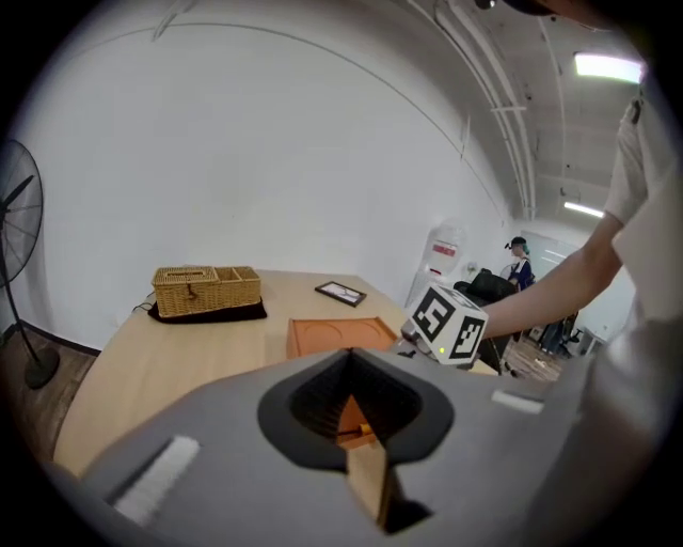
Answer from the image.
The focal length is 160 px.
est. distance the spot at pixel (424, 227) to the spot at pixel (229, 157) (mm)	1388
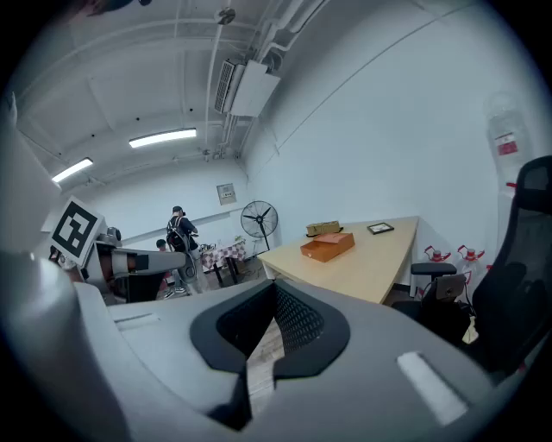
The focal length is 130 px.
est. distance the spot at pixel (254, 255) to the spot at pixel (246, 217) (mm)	1364
